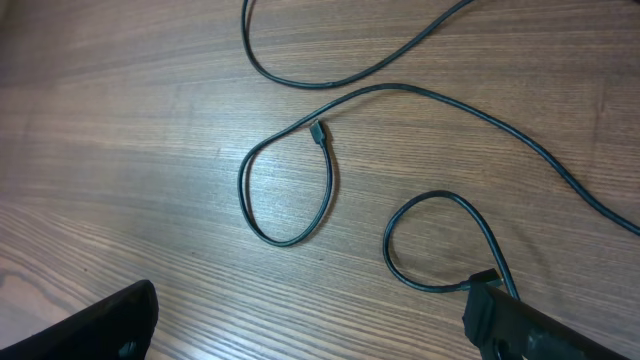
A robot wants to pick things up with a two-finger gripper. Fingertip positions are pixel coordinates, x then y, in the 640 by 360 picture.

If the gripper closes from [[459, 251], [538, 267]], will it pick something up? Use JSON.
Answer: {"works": true}

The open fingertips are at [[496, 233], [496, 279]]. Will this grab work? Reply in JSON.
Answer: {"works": false, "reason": "slips"}

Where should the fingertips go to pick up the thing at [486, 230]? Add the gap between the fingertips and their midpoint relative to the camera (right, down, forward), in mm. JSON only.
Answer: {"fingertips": [[472, 244], [506, 231]], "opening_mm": 29, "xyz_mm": [144, 49, 268]}

